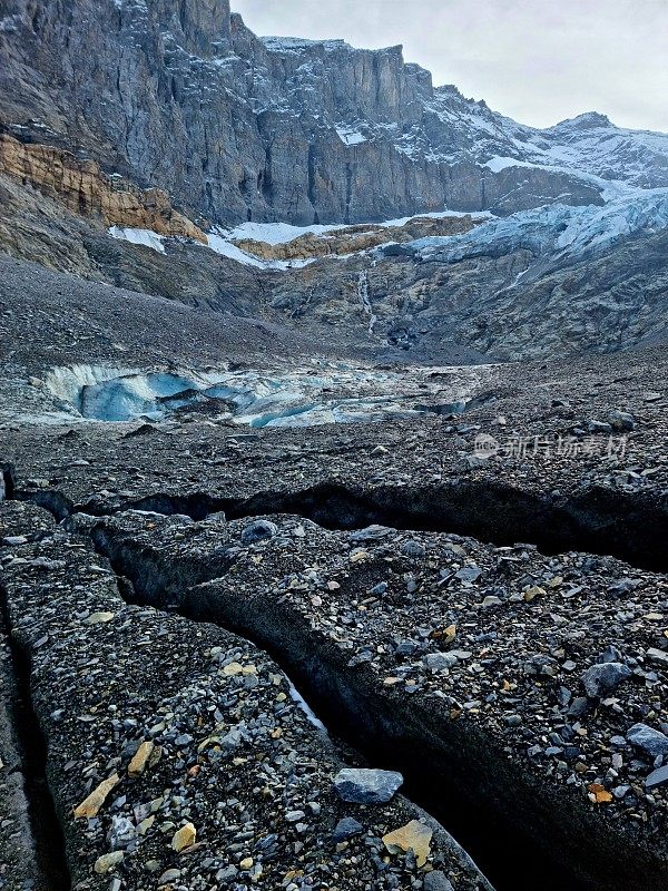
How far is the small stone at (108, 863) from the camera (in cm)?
296.9
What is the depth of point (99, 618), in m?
5.28
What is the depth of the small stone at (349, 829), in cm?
295.5
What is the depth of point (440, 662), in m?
3.86
